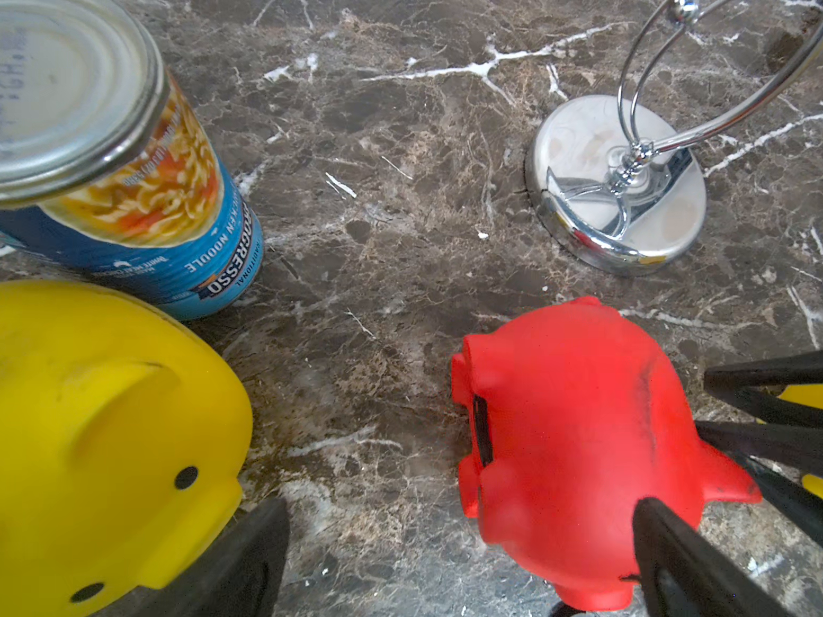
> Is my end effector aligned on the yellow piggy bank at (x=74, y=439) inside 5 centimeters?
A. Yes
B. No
B. No
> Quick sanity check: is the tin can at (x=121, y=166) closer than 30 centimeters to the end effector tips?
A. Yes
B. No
A. Yes
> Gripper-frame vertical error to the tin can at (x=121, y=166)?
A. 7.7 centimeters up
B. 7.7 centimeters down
A. 7.7 centimeters up
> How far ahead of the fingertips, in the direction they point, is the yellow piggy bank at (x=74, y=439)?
0.9 centimeters.
